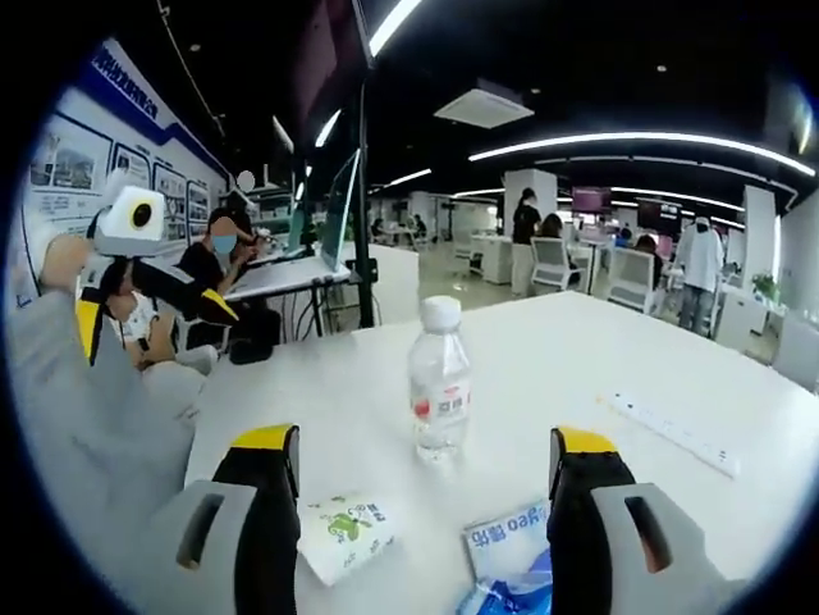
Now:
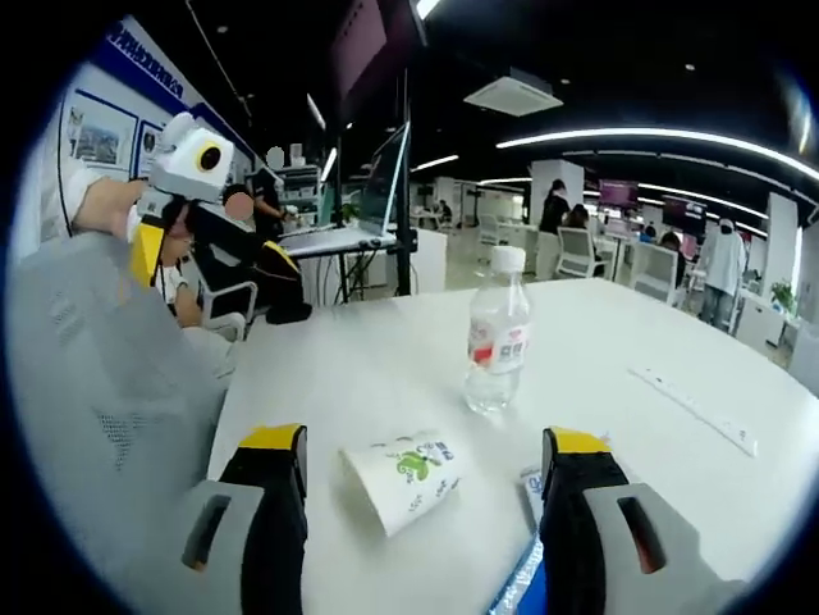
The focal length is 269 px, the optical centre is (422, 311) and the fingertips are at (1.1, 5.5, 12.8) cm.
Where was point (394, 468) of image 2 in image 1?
[326, 529]
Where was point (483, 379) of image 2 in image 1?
[429, 429]
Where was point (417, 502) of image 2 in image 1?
[351, 559]
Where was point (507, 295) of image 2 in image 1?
[442, 352]
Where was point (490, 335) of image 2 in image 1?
[425, 393]
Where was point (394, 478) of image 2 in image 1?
[326, 539]
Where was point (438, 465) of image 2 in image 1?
[369, 527]
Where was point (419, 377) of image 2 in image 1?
[371, 423]
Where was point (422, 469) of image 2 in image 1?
[353, 530]
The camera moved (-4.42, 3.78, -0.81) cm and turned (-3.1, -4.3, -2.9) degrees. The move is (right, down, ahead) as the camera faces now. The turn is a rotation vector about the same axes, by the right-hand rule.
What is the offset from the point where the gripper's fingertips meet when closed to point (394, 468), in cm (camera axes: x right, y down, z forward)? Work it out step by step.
In image 1: (326, 529)
Lens distortion: too large to triangulate
Estimated depth ~ 14.8 cm
Right of the camera ~ -1.7 cm
Down from the camera ~ 9.9 cm
Offset = (right, down, depth) - fingertips = (-1.7, 9.9, 14.8) - (1.1, 5.5, 12.8) = (-2.8, 4.4, 2.0) cm
If I closed now, would that point be between the fingertips? no
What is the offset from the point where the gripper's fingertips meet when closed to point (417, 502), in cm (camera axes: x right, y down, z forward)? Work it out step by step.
In image 1: (351, 559)
Lens distortion: too large to triangulate
Estimated depth ~ 13.9 cm
Right of the camera ~ -0.3 cm
Down from the camera ~ 12.1 cm
Offset = (right, down, depth) - fingertips = (-0.3, 12.1, 13.9) - (1.1, 5.5, 12.8) = (-1.4, 6.6, 1.1) cm
If I closed now, would that point be between the fingertips? no
